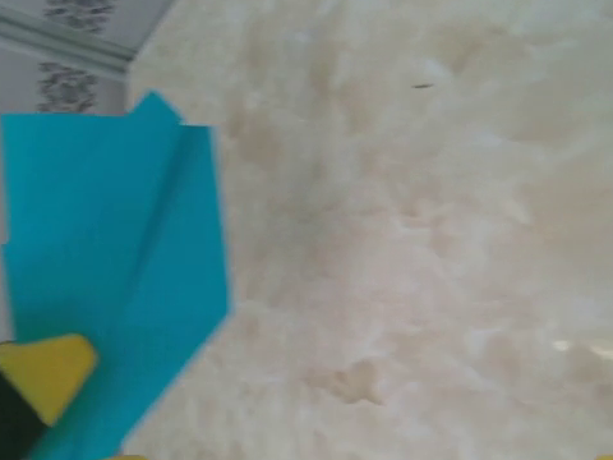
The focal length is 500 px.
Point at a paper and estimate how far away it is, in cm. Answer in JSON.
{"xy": [115, 249], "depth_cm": 21.8}
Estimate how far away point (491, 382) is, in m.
0.237
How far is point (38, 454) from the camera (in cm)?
20.1
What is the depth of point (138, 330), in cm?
22.3
